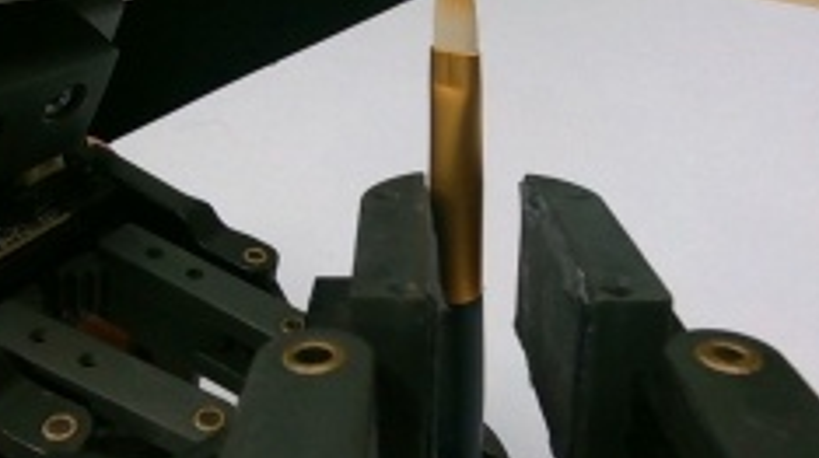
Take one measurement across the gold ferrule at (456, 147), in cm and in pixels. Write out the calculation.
Actual size ≈ 3.1 cm
Edges: (456, 54), (456, 302)
Size in pixels = 302 - 54 = 248 px
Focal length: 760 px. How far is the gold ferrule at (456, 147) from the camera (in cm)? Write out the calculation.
Depth = focal length * actual size / size in pixels = 760 * 3.1 / 248 = 9.5 cm
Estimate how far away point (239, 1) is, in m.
1.301
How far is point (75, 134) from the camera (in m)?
0.152
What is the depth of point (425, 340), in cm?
7.4
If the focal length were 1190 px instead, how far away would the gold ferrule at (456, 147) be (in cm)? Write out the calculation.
Depth = focal length * actual size / size in pixels = 1190 * 3.1 / 248 = 14.9 cm
